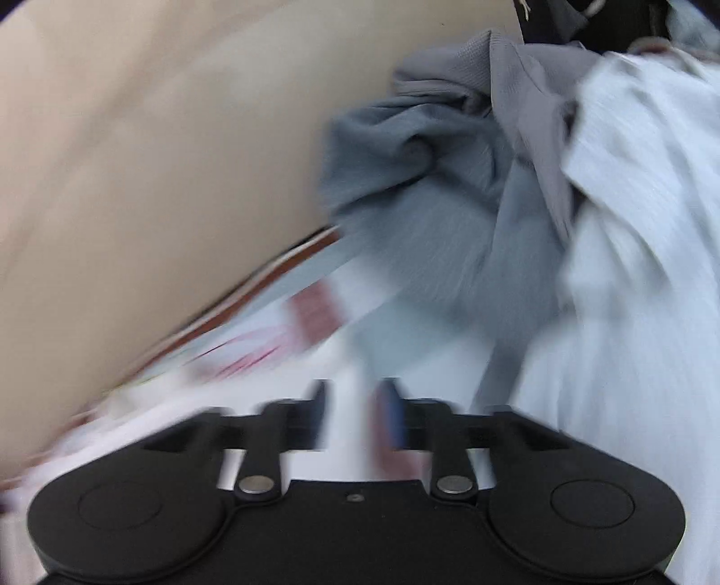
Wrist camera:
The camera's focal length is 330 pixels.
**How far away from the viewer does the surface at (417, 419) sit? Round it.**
9 centimeters

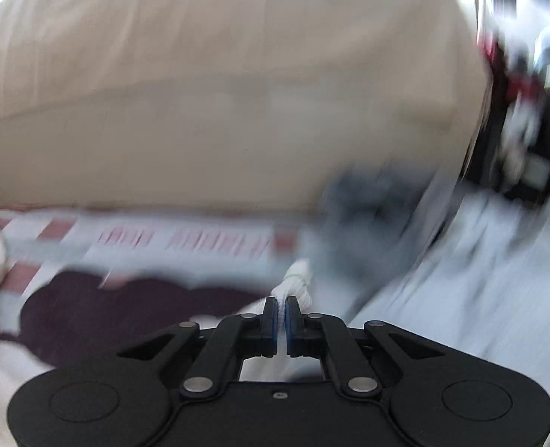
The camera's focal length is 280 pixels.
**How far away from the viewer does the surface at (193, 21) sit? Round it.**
35 centimeters

